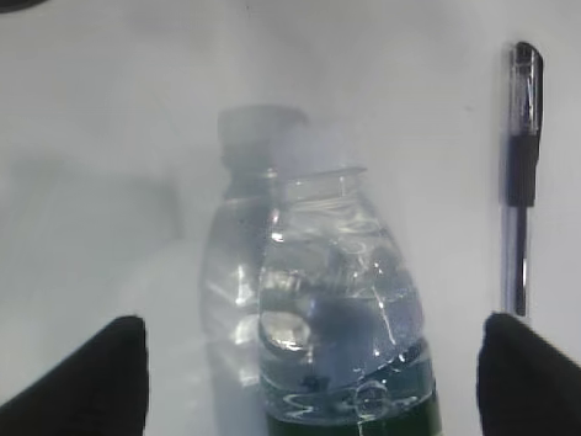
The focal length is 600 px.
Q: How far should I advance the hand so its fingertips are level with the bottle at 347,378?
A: 58mm
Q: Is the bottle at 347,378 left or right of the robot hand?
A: right
